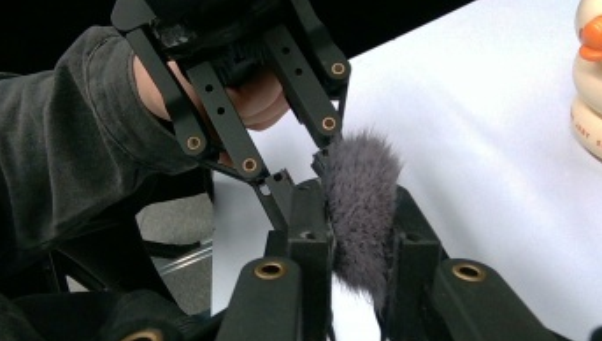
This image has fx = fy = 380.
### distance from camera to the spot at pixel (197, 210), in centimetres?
155cm

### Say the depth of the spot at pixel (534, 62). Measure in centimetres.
33cm

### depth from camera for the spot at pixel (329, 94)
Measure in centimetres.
17cm

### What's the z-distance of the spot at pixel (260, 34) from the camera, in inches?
6in

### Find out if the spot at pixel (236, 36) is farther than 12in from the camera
no

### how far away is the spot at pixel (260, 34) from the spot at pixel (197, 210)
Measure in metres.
1.46m

